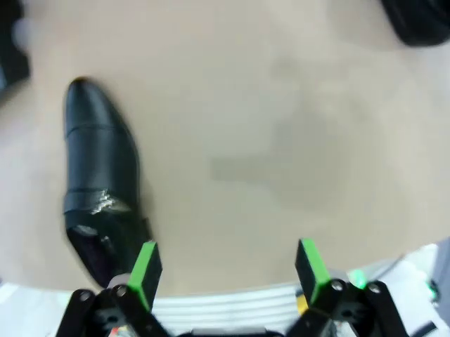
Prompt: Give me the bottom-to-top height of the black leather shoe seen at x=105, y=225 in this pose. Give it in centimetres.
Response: It stands 9.5 cm high.

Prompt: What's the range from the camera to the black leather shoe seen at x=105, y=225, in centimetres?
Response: Somewhere near 24.9 cm.

